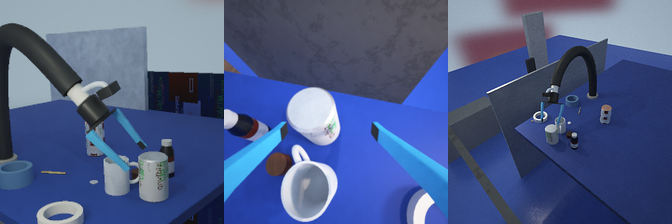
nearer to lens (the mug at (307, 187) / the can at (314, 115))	can
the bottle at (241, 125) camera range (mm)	207
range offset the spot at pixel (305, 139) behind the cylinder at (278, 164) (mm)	44
